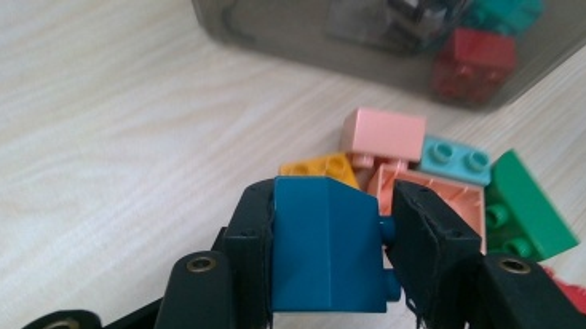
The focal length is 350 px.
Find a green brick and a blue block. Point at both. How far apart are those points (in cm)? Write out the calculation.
Green brick: at (526, 227), depth: about 14.1 cm
Blue block: at (455, 162), depth: about 15.4 cm
Offset across the image: about 3.7 cm
Depth offset = 15.4 - 14.1 = 1.3 cm
Distance = sqrt(offset across the image^2 + depth offset^2) = sqrt(3.7^2 + 1.3^2) = 3.9 cm
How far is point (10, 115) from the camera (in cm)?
17.1
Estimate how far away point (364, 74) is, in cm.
19.8
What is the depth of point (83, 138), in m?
0.170
